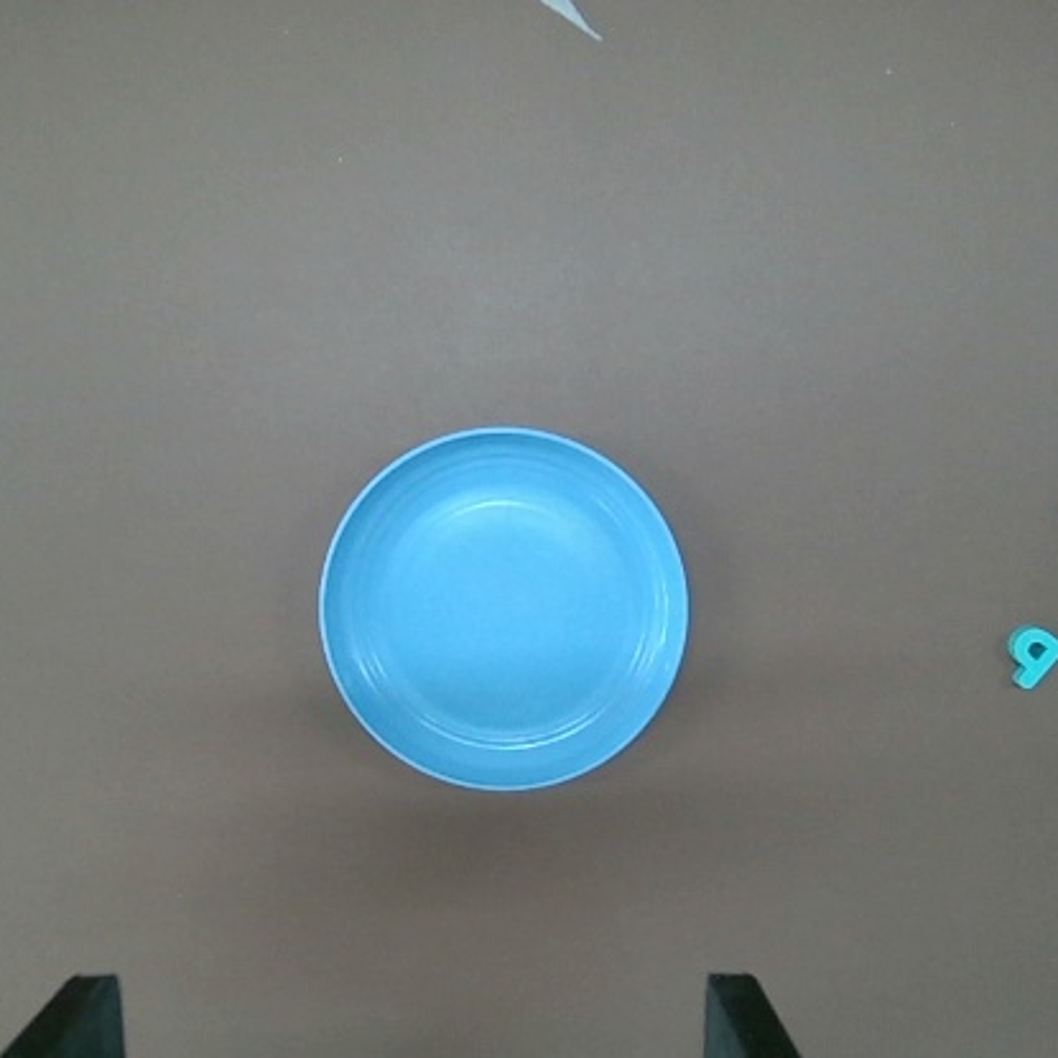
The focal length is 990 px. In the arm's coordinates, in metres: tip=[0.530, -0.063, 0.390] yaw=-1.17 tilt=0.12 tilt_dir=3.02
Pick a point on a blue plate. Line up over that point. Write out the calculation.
Blue plate: at (503, 597)
Spot straight below the gripper: (503, 601)
Gap right in the image ≈ 0.000 m
Gap up in the image ≈ 0.002 m
Image right, in the arm's axes = (cos(yaw), sin(yaw)) = (cos(-1.17), sin(-1.17)) = (0.390, -0.921)
Image up, in the arm's axes = (-sin(yaw), cos(yaw)) = (0.921, 0.390)
Move = gap right × image right + gap up × image up = 0.000 × (0.390, -0.921) + 0.002 × (0.921, 0.390) = (0.002, 0.001) m
New position = tip + move = (0.530, -0.063) + (0.002, 0.001) = (0.532, -0.062) m
Distance to move = √(0.002² + 0.001²) = 0.002 m
Lined up before moving (within 0.02 m)? 0.002 < 0.02, so yes
